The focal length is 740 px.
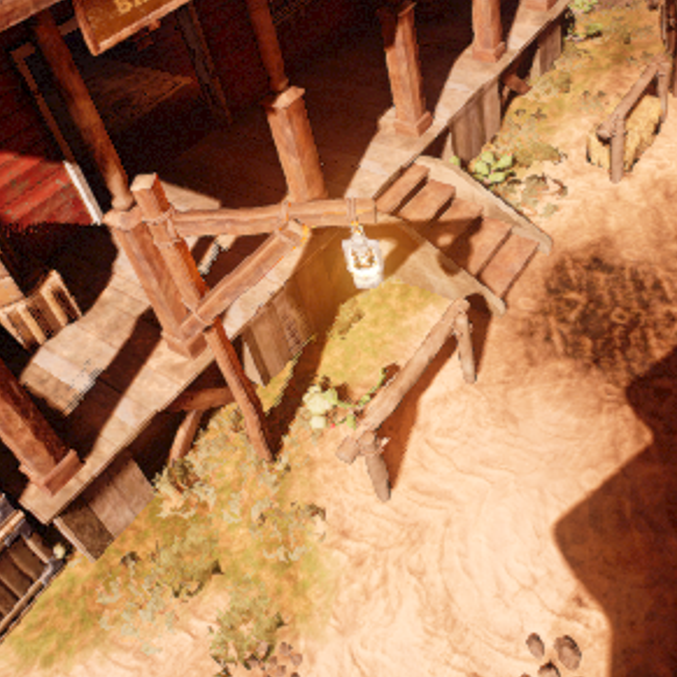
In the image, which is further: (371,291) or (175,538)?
(371,291)

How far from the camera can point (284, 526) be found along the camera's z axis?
23.1ft

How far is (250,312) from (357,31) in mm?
6156

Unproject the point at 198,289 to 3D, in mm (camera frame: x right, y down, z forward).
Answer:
(-1067, -413, 5802)

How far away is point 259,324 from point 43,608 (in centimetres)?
312

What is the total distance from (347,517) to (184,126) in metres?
6.15

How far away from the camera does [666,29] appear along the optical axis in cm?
1090

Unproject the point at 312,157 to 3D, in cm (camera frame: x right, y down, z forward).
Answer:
(-26, -193, 761)

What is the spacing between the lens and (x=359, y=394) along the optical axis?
7.87m

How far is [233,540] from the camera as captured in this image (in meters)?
7.07

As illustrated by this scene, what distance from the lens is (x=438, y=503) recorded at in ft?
22.6

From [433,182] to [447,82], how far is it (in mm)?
1847

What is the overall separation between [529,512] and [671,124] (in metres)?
6.19

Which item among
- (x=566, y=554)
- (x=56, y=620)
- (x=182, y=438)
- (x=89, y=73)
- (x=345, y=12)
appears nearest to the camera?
(x=566, y=554)

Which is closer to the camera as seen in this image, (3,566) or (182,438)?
(3,566)

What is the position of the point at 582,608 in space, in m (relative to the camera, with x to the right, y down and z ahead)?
(1.90, 2.03, 6.05)

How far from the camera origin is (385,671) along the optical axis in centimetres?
609

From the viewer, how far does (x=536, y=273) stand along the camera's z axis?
27.8 feet

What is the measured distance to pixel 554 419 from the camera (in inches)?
283

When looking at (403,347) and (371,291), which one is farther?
(371,291)

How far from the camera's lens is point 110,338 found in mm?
7702

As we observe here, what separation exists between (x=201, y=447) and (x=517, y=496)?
3.13 m

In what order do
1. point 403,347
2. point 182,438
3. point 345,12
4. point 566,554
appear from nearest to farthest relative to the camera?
1. point 566,554
2. point 182,438
3. point 403,347
4. point 345,12
